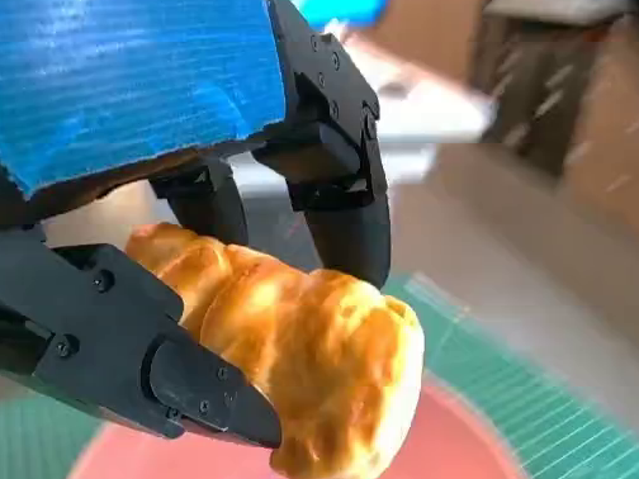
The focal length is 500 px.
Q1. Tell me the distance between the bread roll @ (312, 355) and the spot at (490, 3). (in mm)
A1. about 3294 mm

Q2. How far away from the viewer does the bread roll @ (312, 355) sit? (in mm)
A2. about 135 mm

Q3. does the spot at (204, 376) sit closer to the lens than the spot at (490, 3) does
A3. yes

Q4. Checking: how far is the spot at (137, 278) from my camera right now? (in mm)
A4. about 92 mm

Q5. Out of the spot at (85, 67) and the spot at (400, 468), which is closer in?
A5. the spot at (85, 67)

